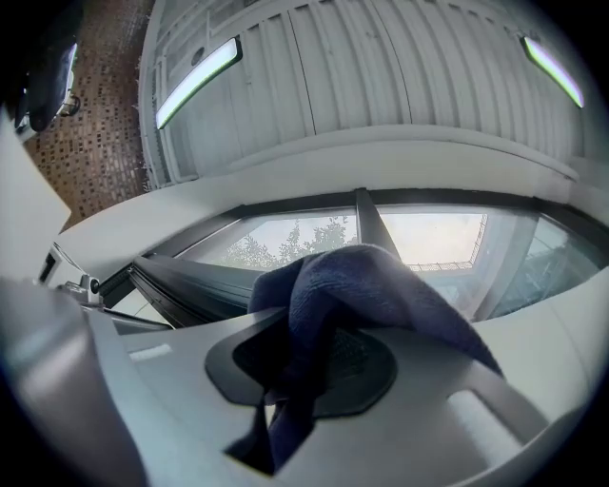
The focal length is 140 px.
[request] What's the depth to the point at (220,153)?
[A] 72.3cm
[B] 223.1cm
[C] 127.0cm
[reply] C
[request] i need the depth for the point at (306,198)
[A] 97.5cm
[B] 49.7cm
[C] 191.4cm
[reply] A
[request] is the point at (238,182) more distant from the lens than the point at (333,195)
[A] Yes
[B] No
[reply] A
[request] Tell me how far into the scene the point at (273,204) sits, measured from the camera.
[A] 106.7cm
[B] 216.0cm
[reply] A
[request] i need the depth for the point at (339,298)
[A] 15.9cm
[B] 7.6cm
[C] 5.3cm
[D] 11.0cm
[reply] B
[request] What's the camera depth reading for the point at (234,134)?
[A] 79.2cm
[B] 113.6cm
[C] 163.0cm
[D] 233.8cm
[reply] B
